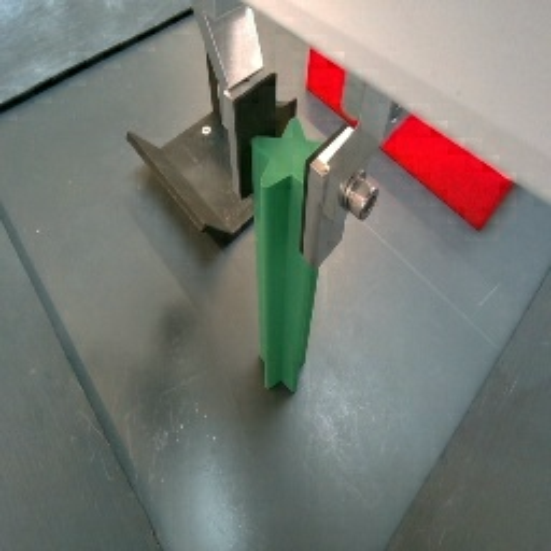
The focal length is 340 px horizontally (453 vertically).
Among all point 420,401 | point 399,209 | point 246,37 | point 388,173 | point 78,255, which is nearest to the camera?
point 246,37

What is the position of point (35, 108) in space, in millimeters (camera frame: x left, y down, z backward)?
(274, -147, -390)

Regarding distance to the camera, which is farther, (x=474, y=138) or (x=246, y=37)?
(x=246, y=37)

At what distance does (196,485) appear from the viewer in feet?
0.724

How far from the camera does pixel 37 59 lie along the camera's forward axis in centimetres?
39.9

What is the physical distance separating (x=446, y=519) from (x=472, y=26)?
203 millimetres

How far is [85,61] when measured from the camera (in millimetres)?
423

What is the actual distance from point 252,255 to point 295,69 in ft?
0.743

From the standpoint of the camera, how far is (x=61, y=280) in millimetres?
288

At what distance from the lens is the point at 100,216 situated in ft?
1.050

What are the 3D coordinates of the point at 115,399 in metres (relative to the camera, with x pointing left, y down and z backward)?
(0.113, 0.068, -0.245)

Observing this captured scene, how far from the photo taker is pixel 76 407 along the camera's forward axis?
22.3 cm

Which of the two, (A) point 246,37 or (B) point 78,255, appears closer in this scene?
(A) point 246,37

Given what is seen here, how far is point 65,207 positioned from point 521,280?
1.387 ft

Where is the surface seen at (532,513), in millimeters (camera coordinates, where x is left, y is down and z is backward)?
(-134, 91, -170)

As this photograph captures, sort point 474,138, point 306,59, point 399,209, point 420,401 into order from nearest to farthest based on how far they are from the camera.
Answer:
point 474,138 < point 420,401 < point 399,209 < point 306,59

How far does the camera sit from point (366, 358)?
0.259 metres

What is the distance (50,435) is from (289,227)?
17.6 cm

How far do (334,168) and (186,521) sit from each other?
7.54 inches

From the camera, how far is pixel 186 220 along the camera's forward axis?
31.7 cm

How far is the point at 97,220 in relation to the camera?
0.317m

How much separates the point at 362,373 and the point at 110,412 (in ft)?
0.611
